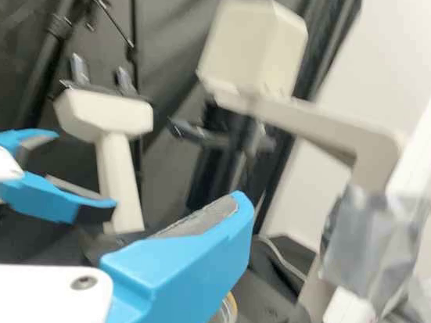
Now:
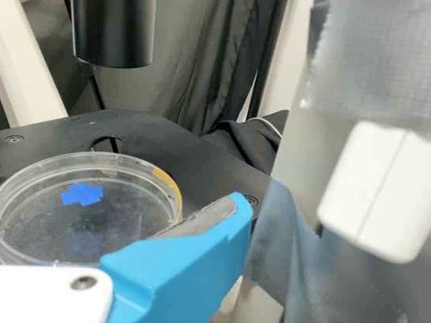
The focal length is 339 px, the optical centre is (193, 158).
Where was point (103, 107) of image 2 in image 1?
hidden
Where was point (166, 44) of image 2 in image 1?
[193, 160]
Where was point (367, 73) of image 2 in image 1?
[341, 274]
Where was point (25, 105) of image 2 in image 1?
[122, 217]
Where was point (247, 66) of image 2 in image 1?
[257, 188]
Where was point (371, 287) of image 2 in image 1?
out of view
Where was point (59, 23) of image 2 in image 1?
hidden
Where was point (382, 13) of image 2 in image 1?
[346, 255]
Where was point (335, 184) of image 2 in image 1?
[329, 312]
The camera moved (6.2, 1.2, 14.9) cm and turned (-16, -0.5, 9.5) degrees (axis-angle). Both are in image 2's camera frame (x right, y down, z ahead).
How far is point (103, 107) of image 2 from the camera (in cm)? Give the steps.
Match in image 1: hidden, so can't triangulate
Depth by eye ≈ 67.6 cm
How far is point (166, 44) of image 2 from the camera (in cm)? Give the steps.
Match in image 1: (193, 160)
Lens distortion: small
Corrected for the turn = (193, 160) rotated by (16, 0.5, -9.5) degrees = (188, 63)
Disparity in x = 188 - 166 = 22 px
Pixels from centre = 188 - 193 = -5 px
Depth = (focal length · move right - pixels from centre · move ahead) / disparity = (339 · 6.2 - (-5) · 14.9) / 22 = (2101.8 - (-74.5)) / 22 = 2176.3 / 22 = 98.9 cm
